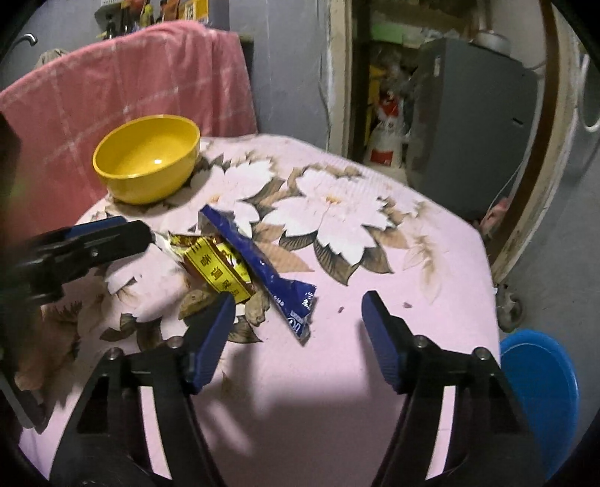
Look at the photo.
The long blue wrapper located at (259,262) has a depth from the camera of 141 millimeters.
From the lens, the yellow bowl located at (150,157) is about 266 millimeters away.
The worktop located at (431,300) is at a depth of 146 millimeters.
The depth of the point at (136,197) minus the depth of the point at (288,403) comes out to 95 millimeters.
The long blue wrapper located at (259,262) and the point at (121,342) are 119 millimeters apart.
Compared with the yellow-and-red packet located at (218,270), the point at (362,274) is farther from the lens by 27 millimeters.
